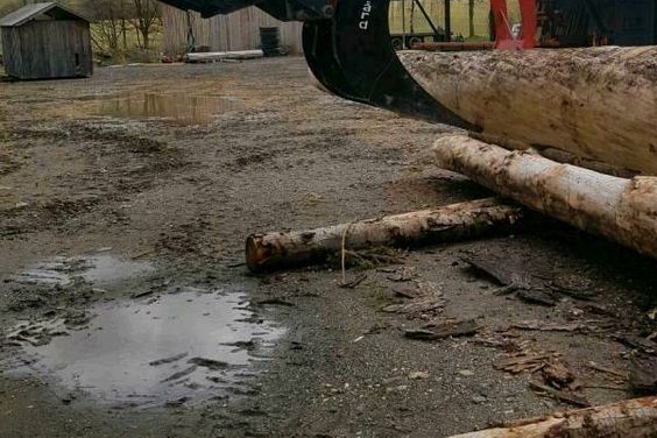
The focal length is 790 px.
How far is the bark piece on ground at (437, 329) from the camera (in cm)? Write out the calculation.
Edge pixels: (403, 335), (478, 326)
Actual size ≈ 38.6 cm
Size in the image = √((478 - 403)² + (335 - 326)²) = 76 px
Distance from the camera = focal length · actual size / size in the image = 790 · 38.6 / 76 = 401.2 cm
